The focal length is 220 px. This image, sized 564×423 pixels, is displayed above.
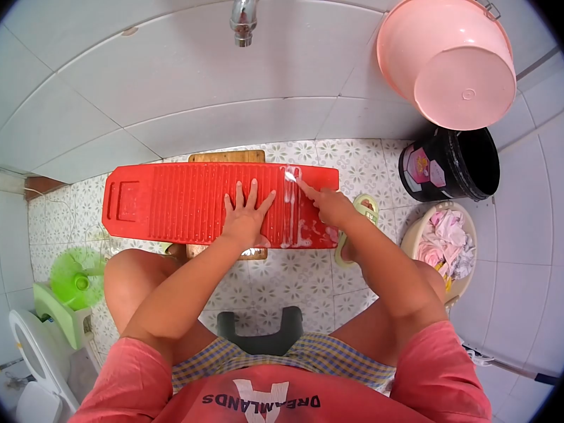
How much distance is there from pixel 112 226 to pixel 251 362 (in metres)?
0.489

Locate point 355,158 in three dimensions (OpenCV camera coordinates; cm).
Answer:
(29.4, -21.3, 81.8)

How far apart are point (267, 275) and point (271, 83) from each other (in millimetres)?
610

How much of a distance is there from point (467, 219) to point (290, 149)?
0.814 m

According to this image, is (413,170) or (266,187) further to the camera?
(413,170)

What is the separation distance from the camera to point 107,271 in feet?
0.849

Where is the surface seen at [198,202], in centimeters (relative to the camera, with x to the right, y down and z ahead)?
(-19.3, -2.2, 47.3)

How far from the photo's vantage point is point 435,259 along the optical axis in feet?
2.107

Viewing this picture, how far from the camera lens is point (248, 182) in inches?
19.13

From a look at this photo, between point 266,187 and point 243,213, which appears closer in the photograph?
point 243,213

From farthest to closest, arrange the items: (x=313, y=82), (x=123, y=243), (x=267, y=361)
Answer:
1. (x=123, y=243)
2. (x=313, y=82)
3. (x=267, y=361)

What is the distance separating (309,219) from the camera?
0.500 m

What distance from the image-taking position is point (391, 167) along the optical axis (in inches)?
33.08

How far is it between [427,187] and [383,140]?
0.294 meters

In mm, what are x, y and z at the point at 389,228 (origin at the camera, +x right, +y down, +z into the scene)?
(446, 72, 822)

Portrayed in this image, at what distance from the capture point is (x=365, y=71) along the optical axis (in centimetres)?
39.1

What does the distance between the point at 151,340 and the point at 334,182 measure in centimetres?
48.9

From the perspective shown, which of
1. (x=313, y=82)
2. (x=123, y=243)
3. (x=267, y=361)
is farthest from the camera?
(x=123, y=243)

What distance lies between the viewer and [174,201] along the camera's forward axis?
468mm

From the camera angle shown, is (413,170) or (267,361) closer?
(267,361)

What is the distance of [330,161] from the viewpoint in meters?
0.804

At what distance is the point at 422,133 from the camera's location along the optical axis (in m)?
0.664

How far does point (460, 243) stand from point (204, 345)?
0.909 meters
